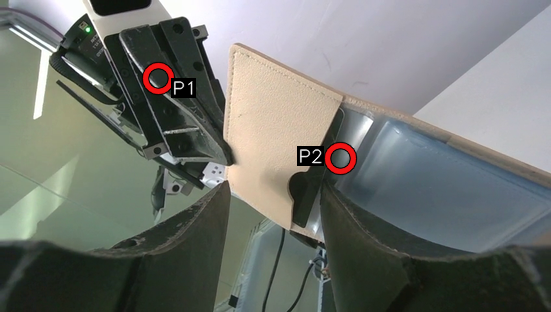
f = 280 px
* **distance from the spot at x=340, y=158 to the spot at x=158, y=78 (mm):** 138
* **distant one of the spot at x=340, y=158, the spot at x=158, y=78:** spot at x=158, y=78
